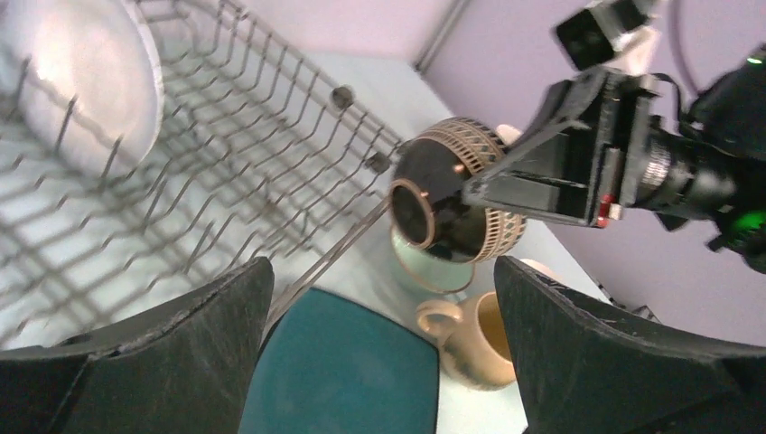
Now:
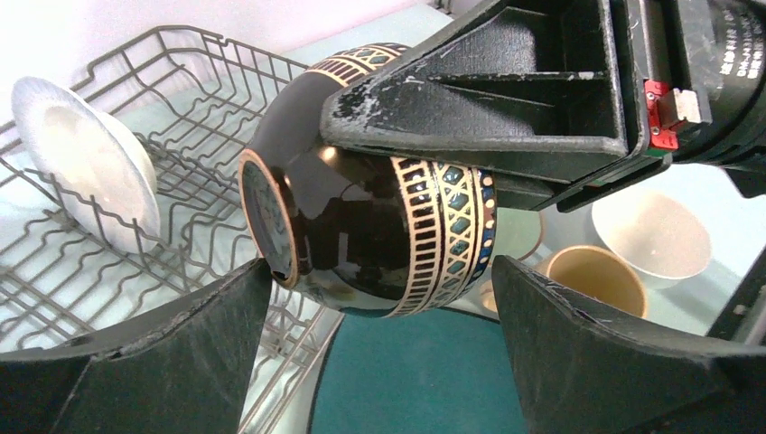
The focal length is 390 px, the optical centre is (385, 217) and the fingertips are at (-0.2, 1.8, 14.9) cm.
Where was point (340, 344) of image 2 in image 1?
[284, 324]
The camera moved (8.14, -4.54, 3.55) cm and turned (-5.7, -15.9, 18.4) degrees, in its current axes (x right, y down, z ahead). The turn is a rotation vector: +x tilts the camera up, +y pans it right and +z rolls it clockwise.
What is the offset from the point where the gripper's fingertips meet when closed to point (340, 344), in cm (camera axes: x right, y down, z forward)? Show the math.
Same point in image 1: (284, 324)
Lens distortion: small
With the camera's turn undone = (284, 324) rotated by (5.7, 15.9, -18.4) degrees = (425, 290)
Parallax in x = 425 − 340 = 85 px
Pixels from centre = 425 − 385 = 40 px
Depth = (focal length × move right − pixels from centre × move ahead) ÷ parallax = (390 × 8.14 − 40 × 3.55) ÷ 85 = (3174.6 − 142) ÷ 85 = 3032.6 ÷ 85 = 35.7 cm
Right of the camera = (x − centre x) × depth ÷ focal length = (340 − 385) × 35.7 ÷ 390 = -4.1 cm
Down from the camera = (y − centre y) × depth ÷ focal length = (344 − 217) × 35.7 ÷ 390 = 11.6 cm
Offset = (right, down, depth) − fingertips = (-4.1, 11.6, 35.7) − (-0.2, 1.8, 14.9) = (-3.9, 9.8, 20.8) cm
Between the fingers? no
